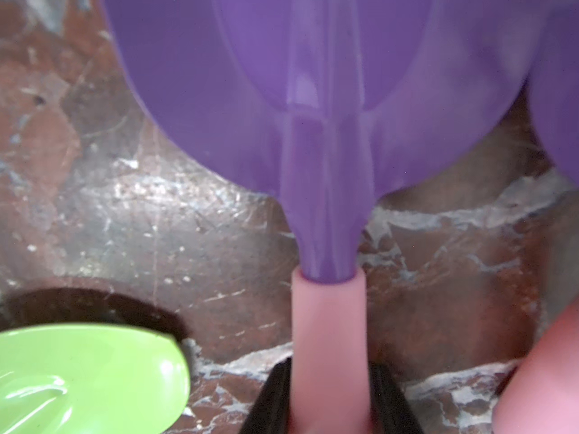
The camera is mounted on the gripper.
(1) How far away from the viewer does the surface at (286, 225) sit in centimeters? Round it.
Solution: 9 cm
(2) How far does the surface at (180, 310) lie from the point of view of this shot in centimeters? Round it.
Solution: 11 cm
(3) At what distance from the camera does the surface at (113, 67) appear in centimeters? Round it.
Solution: 7 cm
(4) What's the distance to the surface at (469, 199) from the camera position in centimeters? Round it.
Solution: 8 cm
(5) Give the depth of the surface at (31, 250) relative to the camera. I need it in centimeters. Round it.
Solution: 10 cm
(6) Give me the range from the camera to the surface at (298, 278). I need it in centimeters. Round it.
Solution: 7 cm
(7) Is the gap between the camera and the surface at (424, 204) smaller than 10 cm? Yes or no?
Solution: yes
